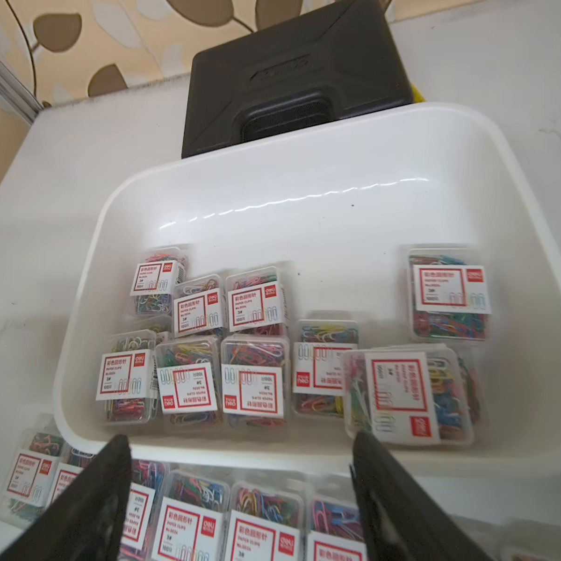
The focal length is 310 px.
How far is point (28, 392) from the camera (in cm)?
35.5
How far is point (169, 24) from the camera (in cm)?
46.9
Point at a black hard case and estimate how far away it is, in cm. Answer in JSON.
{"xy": [292, 72], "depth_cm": 34.1}
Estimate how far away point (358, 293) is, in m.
0.273
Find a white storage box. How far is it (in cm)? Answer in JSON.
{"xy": [315, 209], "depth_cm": 32.5}
